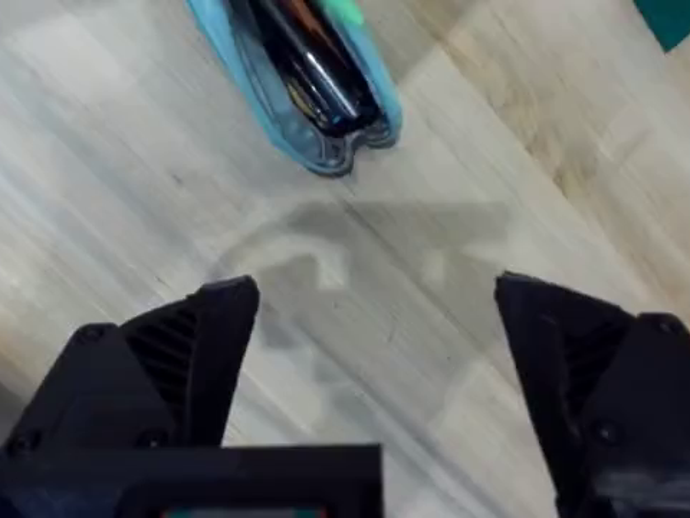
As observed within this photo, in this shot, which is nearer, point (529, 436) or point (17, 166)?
point (17, 166)

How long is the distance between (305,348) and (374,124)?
18.1cm

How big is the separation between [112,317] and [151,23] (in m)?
0.215

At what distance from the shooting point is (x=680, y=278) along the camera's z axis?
1.409 feet

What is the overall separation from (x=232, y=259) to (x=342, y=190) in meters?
0.099

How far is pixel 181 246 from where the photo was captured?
40.0cm

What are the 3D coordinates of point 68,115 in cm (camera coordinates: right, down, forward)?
(-19.6, -10.2, 38.2)

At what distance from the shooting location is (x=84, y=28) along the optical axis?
0.375m

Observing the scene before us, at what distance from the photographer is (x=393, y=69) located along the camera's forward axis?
39.1cm

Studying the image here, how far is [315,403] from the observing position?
0.424 m

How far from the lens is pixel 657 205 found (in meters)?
0.419

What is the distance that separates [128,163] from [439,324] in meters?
0.265

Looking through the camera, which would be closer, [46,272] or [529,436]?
[46,272]

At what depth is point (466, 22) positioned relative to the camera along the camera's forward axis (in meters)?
0.390

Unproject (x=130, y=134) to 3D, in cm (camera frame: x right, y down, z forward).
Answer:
(-15.4, -9.0, 38.7)

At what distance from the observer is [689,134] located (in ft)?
1.354

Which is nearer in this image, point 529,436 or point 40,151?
point 40,151

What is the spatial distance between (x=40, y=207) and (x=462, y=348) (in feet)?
1.098

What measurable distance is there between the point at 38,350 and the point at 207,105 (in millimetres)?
221

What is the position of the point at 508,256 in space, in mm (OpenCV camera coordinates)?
(132, -2, 417)

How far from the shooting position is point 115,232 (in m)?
0.395
